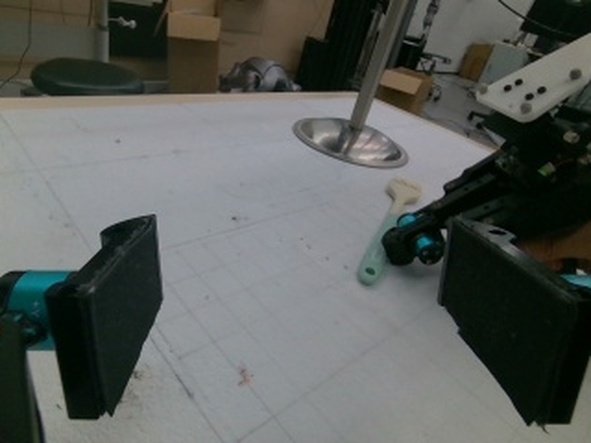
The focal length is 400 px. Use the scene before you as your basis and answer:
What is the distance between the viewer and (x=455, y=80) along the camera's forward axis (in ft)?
13.678

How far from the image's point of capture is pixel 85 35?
1.709 m

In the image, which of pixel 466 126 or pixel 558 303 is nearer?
pixel 558 303

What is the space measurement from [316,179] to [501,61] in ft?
12.613

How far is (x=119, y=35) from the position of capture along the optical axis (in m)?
2.156

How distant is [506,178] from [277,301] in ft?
0.567

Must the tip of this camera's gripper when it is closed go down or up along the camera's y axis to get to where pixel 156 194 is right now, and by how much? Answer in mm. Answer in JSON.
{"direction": "up", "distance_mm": 28}

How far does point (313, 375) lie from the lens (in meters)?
0.200

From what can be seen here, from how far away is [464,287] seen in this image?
3.75 inches

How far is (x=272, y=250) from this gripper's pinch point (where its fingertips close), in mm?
167

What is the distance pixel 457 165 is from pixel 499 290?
496 millimetres

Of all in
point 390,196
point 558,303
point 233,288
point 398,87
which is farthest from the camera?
point 398,87

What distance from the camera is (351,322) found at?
0.239 meters

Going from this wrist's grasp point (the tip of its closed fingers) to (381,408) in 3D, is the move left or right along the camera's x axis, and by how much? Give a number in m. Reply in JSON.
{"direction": "right", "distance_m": 0.040}

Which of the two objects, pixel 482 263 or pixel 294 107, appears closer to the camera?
pixel 482 263

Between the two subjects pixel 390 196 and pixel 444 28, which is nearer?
pixel 390 196

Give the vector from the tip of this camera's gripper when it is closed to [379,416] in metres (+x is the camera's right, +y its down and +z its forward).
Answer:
(0.039, 0.084, 0.076)

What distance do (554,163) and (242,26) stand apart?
2806 millimetres

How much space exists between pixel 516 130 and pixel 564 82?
3.3cm

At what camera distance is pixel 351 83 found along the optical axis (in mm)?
2929

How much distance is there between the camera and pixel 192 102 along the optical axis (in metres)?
0.507

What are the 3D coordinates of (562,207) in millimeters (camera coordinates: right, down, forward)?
(160, -8, 255)

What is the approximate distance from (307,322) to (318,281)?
1.53 inches

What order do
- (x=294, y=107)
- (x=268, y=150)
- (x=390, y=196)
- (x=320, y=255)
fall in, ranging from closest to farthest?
(x=320, y=255) → (x=390, y=196) → (x=268, y=150) → (x=294, y=107)

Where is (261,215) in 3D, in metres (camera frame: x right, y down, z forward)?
(-0.028, -0.005, 0.315)

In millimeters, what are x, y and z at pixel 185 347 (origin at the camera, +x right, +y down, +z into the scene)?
(-54, 62, 193)

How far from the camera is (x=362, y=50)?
2.891 metres
